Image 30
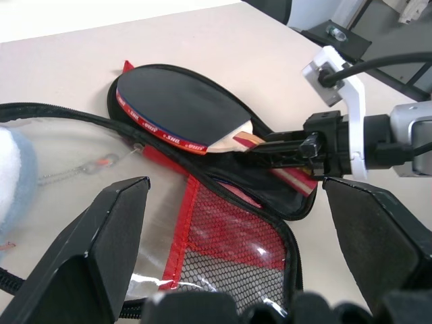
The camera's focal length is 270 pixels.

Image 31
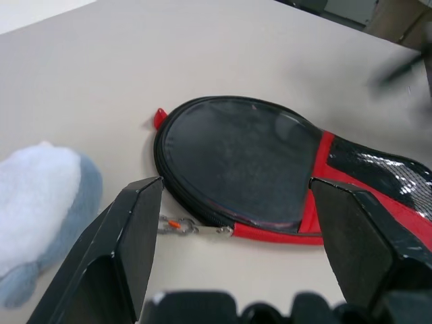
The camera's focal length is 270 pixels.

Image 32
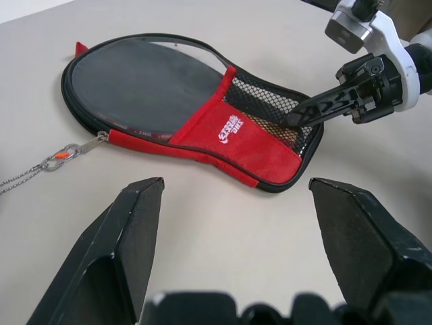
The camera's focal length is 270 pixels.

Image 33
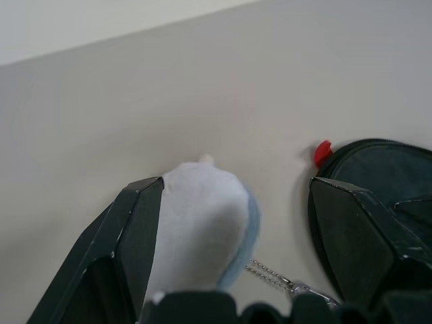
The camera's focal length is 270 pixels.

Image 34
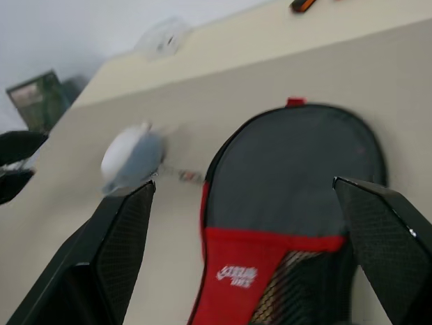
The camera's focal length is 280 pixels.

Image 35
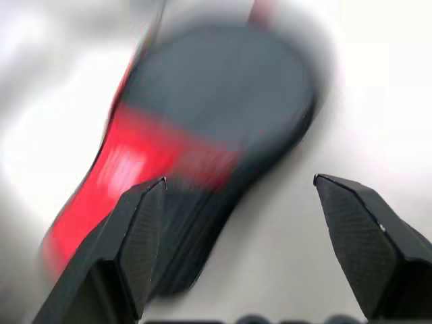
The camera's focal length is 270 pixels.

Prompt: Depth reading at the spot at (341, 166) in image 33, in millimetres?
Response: 190

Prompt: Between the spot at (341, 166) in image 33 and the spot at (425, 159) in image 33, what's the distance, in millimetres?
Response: 71

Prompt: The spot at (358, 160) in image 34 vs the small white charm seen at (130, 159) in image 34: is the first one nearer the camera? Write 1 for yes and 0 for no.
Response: 1

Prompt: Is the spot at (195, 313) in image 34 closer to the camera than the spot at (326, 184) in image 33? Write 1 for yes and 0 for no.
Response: 0

